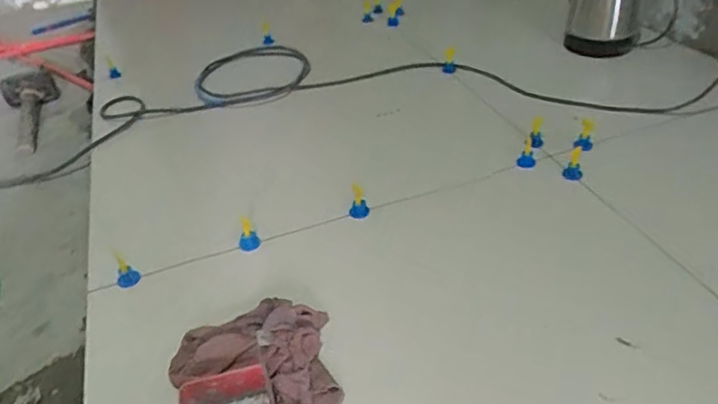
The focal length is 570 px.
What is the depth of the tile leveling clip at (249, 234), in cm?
86.0
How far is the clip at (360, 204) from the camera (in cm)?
87.7
